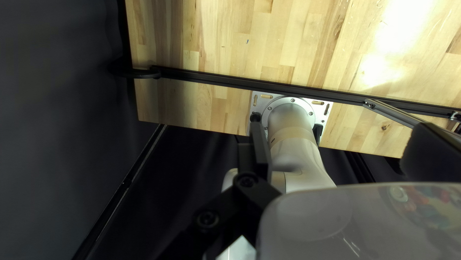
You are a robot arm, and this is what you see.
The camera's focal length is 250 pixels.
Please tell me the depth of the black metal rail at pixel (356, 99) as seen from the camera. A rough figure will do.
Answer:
56 centimetres.
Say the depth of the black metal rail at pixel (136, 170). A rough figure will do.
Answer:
82 centimetres.
